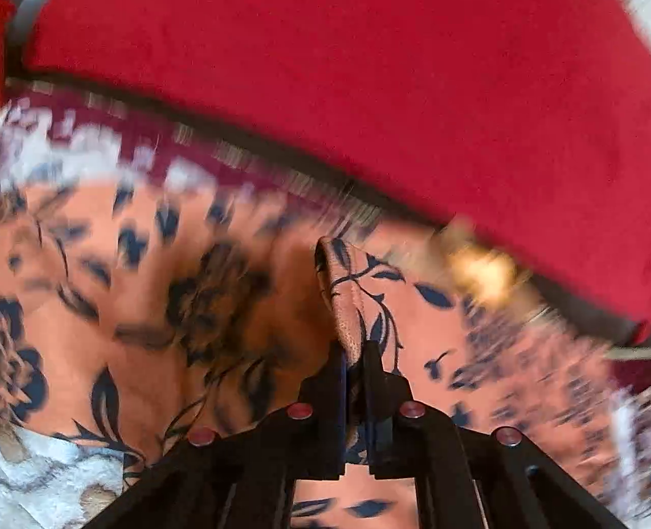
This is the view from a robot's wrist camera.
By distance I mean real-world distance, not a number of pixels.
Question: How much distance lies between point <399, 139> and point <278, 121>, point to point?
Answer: 13.0 centimetres.

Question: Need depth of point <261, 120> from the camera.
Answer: 30.5 centimetres.

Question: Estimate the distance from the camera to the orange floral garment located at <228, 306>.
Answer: 17.8 centimetres.

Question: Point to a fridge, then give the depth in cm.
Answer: I don't see the fridge anywhere in the frame.

